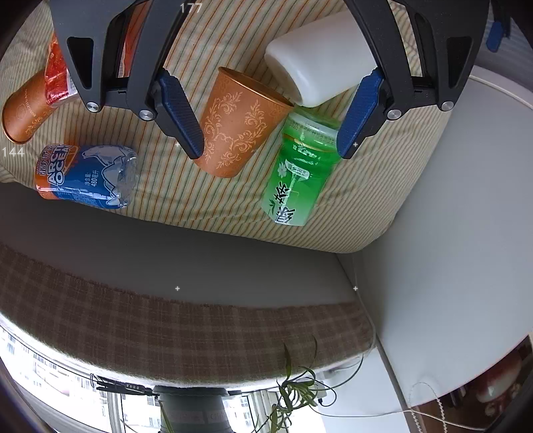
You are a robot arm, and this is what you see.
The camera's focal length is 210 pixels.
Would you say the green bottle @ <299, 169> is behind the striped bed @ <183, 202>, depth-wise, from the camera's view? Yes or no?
No

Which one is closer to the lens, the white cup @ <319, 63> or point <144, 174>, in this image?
white cup @ <319, 63>

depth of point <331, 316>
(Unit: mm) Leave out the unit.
362

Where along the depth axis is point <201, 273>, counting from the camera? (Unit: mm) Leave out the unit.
324

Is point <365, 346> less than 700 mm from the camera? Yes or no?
Yes

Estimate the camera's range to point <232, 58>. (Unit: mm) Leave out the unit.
150

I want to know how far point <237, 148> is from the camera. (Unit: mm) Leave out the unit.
155

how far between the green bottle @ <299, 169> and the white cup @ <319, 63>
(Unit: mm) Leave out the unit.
96

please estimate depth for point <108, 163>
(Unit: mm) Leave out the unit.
135

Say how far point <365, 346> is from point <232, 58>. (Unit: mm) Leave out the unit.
516

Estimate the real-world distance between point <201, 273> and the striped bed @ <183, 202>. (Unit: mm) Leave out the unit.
146

